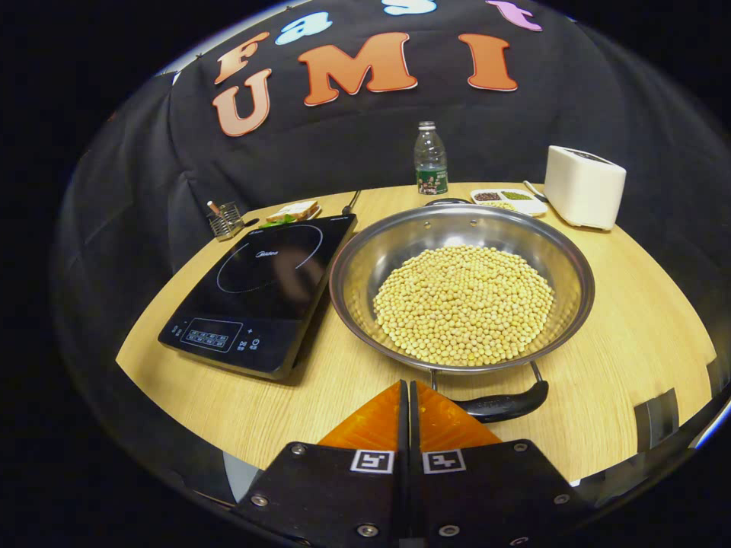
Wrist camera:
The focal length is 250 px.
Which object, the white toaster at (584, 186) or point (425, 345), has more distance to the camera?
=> white toaster at (584, 186)
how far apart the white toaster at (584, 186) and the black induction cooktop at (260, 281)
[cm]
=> 54.1
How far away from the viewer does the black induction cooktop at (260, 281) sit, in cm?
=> 28.7
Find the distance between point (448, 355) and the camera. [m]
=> 0.187
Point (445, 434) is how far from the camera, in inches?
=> 3.1
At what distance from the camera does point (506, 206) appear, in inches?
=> 16.4
